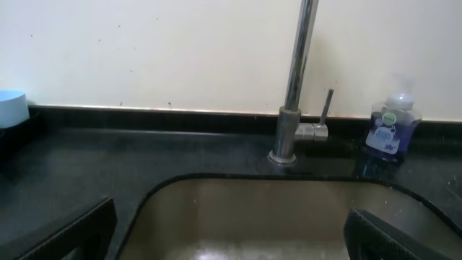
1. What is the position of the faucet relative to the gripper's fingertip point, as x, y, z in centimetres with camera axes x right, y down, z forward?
[8.6, -3.2, 23.4]
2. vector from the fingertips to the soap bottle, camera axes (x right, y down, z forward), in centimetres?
[24.0, -4.7, 24.5]
